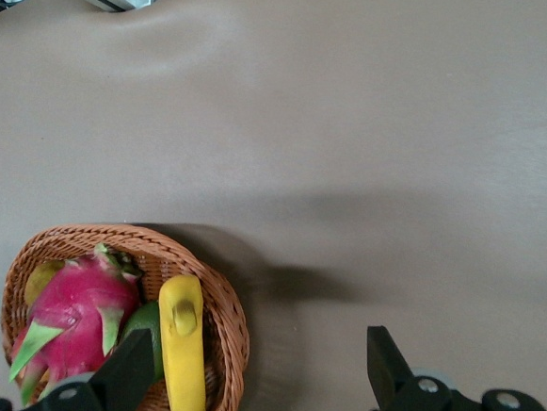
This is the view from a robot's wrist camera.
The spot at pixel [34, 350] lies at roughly 34.3 cm from the camera.
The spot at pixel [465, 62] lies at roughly 29.3 cm from the camera.
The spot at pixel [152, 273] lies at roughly 42.6 cm from the camera.
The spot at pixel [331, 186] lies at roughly 34.5 cm from the camera.
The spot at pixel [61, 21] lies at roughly 48.8 cm from the camera.
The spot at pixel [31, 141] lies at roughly 52.3 cm from the camera.
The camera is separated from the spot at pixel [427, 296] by 31.4 cm.
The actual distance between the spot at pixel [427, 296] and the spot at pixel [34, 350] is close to 36.2 cm.
